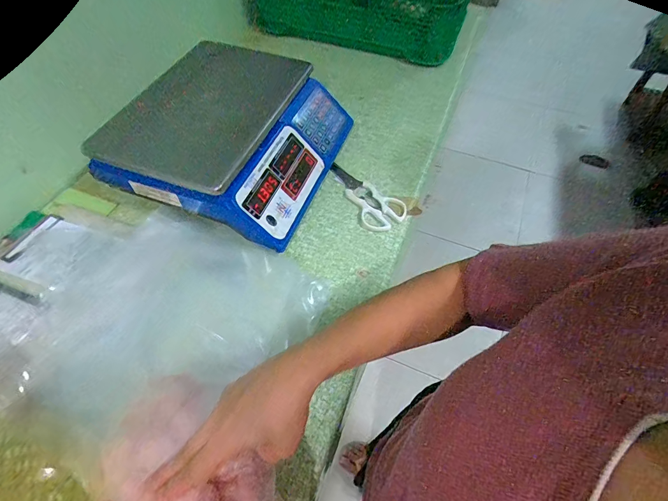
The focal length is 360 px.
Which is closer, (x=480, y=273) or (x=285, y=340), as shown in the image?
(x=480, y=273)

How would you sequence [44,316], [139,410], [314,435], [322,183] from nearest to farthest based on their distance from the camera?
[139,410], [314,435], [44,316], [322,183]

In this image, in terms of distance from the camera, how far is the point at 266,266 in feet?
1.762

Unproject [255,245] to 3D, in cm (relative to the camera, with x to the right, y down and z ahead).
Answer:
(-12.2, -0.8, 55.5)

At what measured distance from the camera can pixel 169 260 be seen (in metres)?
0.524

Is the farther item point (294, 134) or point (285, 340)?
point (294, 134)

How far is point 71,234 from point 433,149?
65.2cm

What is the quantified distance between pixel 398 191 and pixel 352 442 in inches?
35.46

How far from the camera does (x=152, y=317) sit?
18.68 inches

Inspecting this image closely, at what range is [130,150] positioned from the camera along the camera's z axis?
52.7cm

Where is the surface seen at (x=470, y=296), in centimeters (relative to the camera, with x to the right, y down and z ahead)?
(11.9, 4.0, 31.0)

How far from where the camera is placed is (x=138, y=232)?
1.865 feet

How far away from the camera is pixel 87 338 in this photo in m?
0.450

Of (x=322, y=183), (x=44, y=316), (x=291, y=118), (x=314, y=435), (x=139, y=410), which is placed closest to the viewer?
(x=139, y=410)

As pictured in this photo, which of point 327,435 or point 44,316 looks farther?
point 44,316

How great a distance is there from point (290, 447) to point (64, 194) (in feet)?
2.042

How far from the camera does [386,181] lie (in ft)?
2.198

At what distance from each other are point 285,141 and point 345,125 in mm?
199

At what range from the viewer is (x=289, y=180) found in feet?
1.885

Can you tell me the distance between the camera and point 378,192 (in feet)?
2.126

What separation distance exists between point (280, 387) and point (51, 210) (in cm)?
57.5

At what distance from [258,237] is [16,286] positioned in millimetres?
339

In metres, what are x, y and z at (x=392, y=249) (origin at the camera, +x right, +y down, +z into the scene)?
(0.095, -0.002, 0.583)
